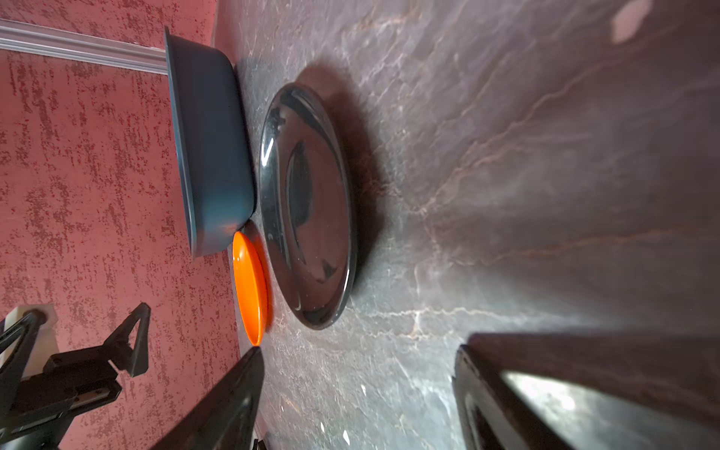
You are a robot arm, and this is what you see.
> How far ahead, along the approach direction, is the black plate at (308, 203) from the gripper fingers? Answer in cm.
About 10.1 centimeters, forward only.
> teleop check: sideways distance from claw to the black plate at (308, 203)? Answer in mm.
Maybe 31 millimeters to the left.
